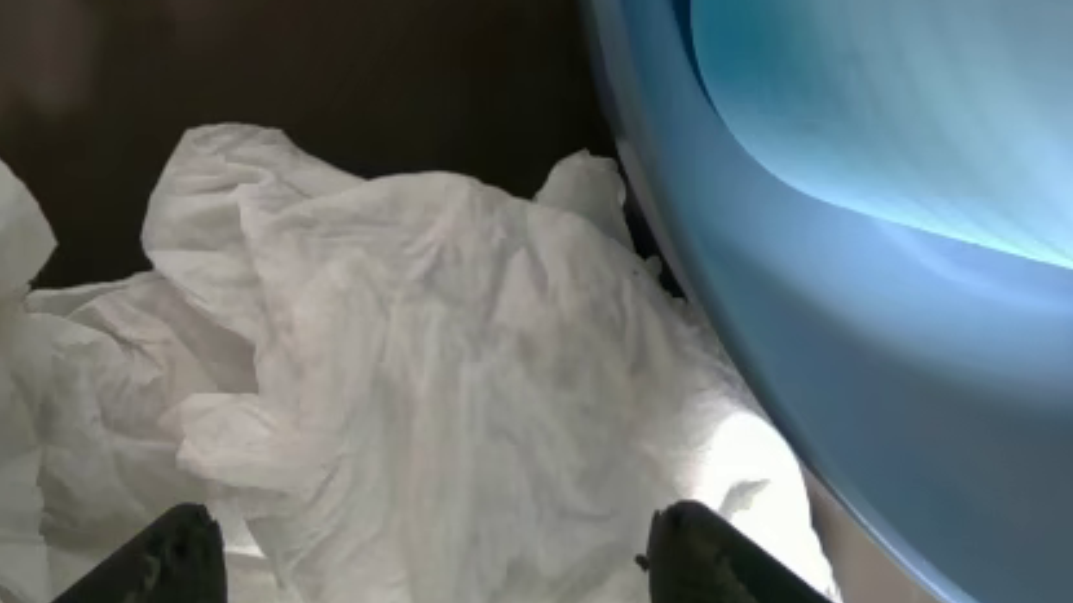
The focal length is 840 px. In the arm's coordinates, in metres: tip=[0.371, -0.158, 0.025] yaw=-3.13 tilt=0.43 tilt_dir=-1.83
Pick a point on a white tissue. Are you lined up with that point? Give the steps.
White tissue: at (296, 348)
Where the gripper would land: (414, 522)
Error right in the picture ≈ -0.015 m
Error up in the picture ≈ 0.021 m
Picture right, in the arm's axes = (cos(yaw), sin(yaw)) = (cos(-3.13), sin(-3.13)) = (-1.000, -0.012)
Picture up, in the arm's axes = (-sin(yaw), cos(yaw)) = (0.012, -1.000)
Move = error right × picture right + error up × picture up = -0.015 × (-1.000, -0.012) + 0.021 × (0.012, -1.000) = (0.015, -0.021) m
Target = tip + move = (0.371, -0.158) + (0.015, -0.021) = (0.386, -0.179) m
Distance to move = √(0.015² + (-0.021)²) = 0.026 m
Lined up (within 0.02 m)? 0.026 ≥ 0.02, so no
